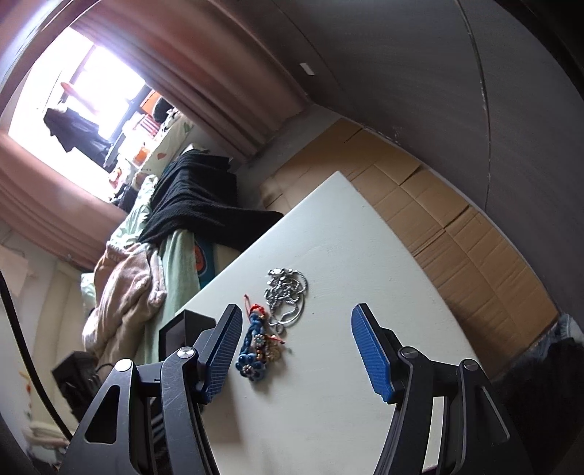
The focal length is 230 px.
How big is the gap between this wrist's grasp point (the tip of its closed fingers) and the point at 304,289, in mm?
124

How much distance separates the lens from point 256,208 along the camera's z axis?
1.21 metres

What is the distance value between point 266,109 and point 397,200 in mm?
1098

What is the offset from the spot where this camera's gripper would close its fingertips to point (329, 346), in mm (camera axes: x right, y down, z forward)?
(33, 57, 76)

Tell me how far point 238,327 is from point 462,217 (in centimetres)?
69.1

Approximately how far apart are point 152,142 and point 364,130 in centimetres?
192.5

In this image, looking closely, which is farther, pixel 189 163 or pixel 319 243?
pixel 189 163

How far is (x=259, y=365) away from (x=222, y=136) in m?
1.45

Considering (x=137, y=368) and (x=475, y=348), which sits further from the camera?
(x=475, y=348)

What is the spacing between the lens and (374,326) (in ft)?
0.28

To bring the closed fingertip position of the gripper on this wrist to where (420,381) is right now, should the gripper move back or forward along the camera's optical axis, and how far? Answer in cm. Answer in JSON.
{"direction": "back", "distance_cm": 7.6}

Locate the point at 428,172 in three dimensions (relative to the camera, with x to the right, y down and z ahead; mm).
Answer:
(471, -279, 660)

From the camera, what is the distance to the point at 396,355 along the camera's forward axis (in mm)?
69

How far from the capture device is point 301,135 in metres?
1.28

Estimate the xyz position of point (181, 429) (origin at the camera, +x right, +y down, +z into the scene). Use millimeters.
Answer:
(-31, 48, 40)

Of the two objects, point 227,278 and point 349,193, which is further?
point 227,278

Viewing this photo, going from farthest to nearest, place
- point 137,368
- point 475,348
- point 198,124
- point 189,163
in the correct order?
point 198,124, point 189,163, point 475,348, point 137,368

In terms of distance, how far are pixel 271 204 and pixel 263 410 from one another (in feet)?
3.38

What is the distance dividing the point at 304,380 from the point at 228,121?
57.94 inches

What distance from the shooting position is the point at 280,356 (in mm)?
235

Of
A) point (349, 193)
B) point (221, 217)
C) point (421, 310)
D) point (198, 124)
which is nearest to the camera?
point (421, 310)

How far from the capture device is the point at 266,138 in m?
1.43

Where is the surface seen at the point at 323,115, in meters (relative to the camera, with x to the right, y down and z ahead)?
(0.176, -0.857, 1.230)

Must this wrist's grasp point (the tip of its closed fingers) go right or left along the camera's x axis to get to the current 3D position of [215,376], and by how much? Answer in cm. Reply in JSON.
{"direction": "left", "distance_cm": 3.1}

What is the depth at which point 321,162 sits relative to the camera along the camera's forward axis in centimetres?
104.1

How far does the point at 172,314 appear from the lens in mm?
454

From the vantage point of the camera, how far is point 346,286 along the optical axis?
0.729ft
